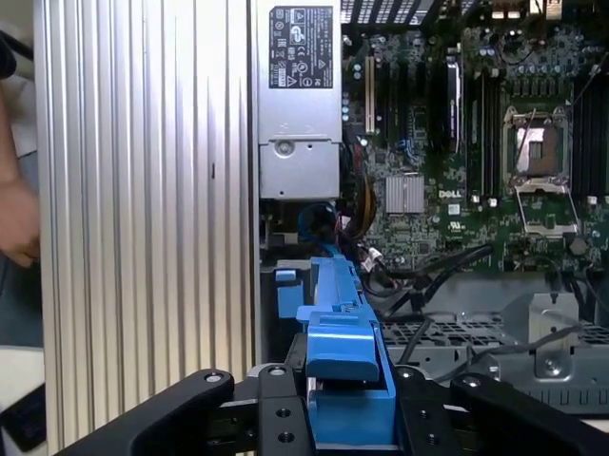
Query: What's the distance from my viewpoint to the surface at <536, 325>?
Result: About 36.7 cm.
